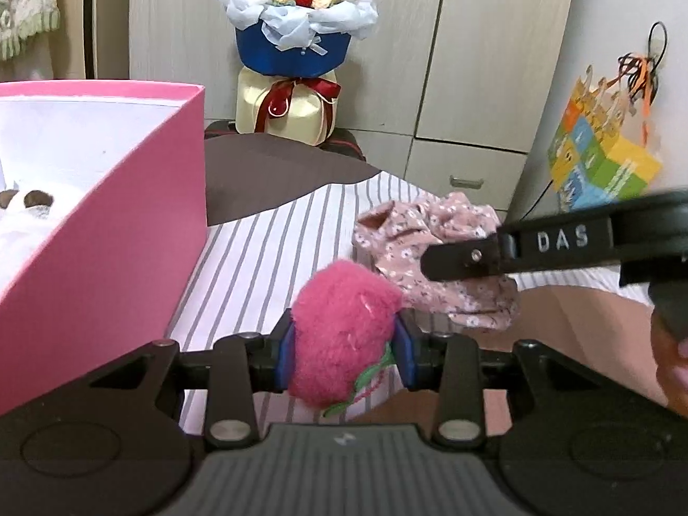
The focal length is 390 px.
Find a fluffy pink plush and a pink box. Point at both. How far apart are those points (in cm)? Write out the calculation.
Fluffy pink plush: at (345, 310), depth: about 13.0 cm
Pink box: at (103, 287), depth: about 12.1 cm
Offset across the image: about 8.7 cm
Depth offset = 13.0 - 12.1 = 0.9 cm
Straight-line distance = sqrt(offset across the image^2 + depth offset^2) = sqrt(8.7^2 + 0.9^2) = 8.7 cm
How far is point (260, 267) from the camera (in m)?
0.25
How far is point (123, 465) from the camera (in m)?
0.05
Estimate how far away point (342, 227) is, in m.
0.30
